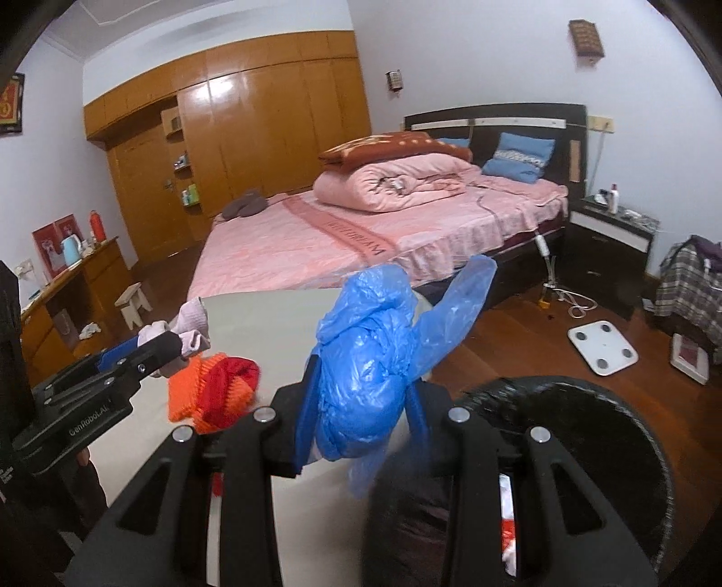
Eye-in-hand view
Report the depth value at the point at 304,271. 82.4 cm.
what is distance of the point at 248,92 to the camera 233.2 cm.
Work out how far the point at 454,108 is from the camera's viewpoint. 184.4 cm.
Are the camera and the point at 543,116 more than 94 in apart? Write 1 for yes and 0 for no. 0
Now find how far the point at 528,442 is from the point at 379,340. 6.9 cm.
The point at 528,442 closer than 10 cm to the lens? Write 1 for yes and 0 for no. 1
